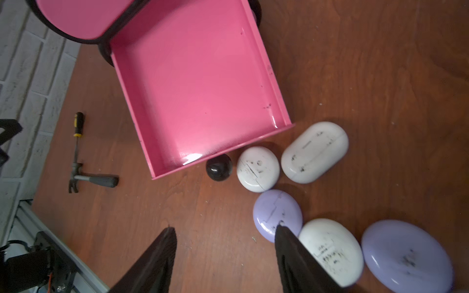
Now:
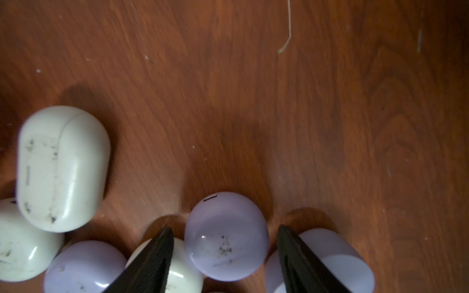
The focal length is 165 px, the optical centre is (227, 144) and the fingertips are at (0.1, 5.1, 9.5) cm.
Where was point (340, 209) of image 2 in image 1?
out of view
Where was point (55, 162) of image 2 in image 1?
[326, 146]
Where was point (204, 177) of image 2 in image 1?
[393, 208]
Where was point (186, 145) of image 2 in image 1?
[391, 180]
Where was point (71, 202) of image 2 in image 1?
[317, 167]
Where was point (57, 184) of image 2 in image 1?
[319, 156]
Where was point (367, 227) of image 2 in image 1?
out of view
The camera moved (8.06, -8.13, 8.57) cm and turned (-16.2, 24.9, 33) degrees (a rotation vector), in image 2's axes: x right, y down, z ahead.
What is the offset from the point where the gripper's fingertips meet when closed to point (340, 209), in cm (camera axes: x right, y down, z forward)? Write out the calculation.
Match in image 1: out of view, so can't triangulate
Depth by eye ~ 10.7 cm
Right of the camera ~ 7.4 cm
Down from the camera ~ 4.0 cm
Offset = (right, down, depth) - fingertips = (7.4, 4.0, 10.7) - (0.1, 5.1, 9.5) = (7.3, -1.1, 1.2) cm
Is that point where the fingertips would close? no
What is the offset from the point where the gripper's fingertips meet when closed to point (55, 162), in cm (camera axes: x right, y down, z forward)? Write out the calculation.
Match in image 1: (326, 146)
Lens distortion: small
Corrected for the turn = (326, 146) rotated by (16.2, -24.9, -33) degrees = (225, 71)
Disparity in x = 225 - 55 = 170 px
Pixels from centre = 225 - 227 = -2 px
Depth = (focal length * move right - pixels from centre * move ahead) / disparity = (165 * 8.06 - (-2) * 8.57) / 170 = (1329.9 - (-17.14)) / 170 = 1347.04 / 170 = 7.9 cm
Right of the camera = (x - centre x) * depth / focal length = (55 - 227) * 7.9 / 165 = -8.2 cm
Down from the camera = (y - centre y) * depth / focal length = (162 - 144) * 7.9 / 165 = 0.9 cm
Offset = (right, down, depth) - fingertips = (-8.2, 0.9, 7.9) - (0.1, 5.1, 9.5) = (-8.3, -4.2, -1.6) cm
Is that point where the fingertips would close? no
